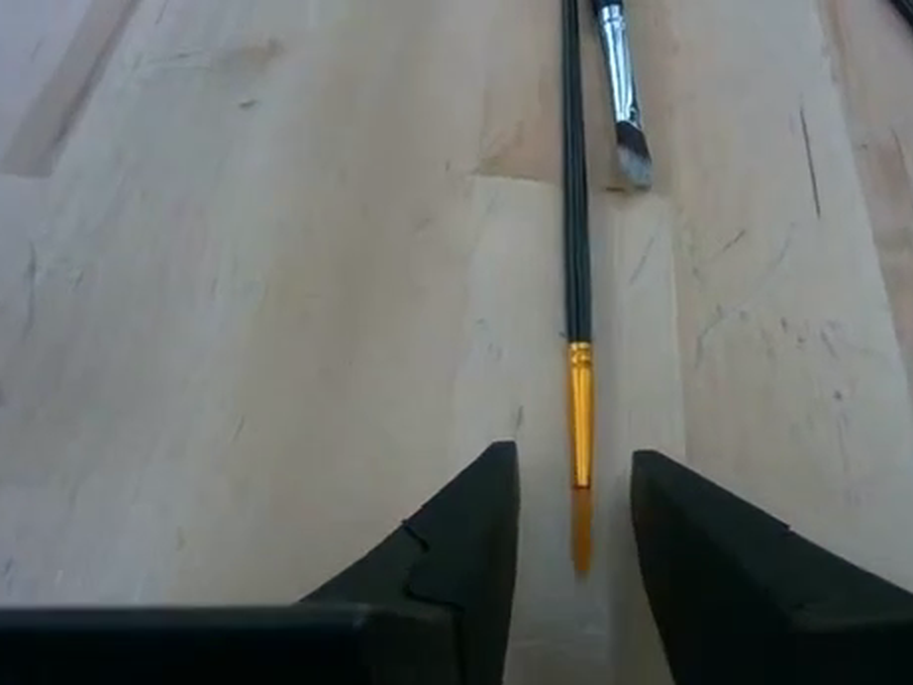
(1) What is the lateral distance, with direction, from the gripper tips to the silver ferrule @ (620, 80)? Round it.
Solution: right by 1 centimetre
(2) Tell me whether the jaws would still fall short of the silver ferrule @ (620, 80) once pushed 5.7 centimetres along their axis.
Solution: no
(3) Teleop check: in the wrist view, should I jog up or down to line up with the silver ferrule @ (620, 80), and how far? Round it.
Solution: up by 6 centimetres
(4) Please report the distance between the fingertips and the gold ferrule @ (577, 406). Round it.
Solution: roughly 2 centimetres
